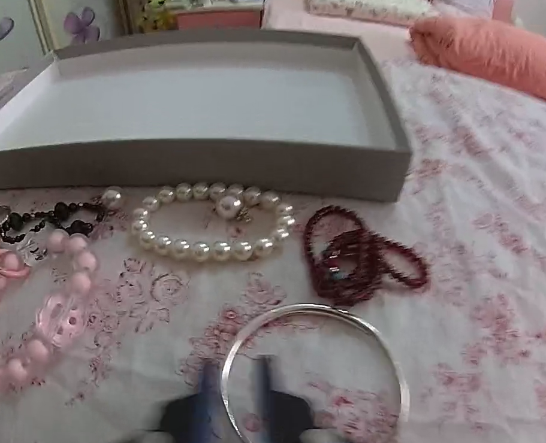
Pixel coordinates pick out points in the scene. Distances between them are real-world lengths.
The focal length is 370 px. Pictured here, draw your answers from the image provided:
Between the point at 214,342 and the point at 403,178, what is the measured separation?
12.6cm

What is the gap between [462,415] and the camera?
0.118m

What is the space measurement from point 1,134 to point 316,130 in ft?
0.897

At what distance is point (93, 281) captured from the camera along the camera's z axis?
158mm

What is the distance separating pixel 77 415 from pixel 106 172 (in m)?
0.134

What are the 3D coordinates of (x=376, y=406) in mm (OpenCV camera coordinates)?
(41, 68, 122)

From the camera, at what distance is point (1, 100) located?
26.4 centimetres

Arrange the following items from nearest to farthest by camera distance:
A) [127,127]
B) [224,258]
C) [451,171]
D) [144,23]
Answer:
[224,258] → [451,171] → [127,127] → [144,23]

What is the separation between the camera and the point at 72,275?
160mm

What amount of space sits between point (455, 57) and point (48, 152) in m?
1.115

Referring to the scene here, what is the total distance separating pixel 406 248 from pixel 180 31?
11.74 inches

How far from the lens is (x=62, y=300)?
0.140 m

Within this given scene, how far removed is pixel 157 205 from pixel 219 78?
0.550ft

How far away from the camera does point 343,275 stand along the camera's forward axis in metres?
0.164

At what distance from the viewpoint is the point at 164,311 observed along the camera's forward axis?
14.9 cm

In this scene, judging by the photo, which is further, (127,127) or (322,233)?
(127,127)

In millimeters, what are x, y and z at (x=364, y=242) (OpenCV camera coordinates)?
(44, 9, 174)

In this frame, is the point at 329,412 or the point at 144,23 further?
the point at 144,23

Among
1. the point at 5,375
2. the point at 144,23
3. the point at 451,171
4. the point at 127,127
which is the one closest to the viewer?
the point at 5,375

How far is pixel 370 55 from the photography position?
0.281 meters

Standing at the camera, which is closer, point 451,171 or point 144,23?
point 451,171

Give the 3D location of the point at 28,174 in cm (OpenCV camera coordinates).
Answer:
(-15.3, -3.5, 19.7)

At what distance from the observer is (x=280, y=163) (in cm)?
18.6
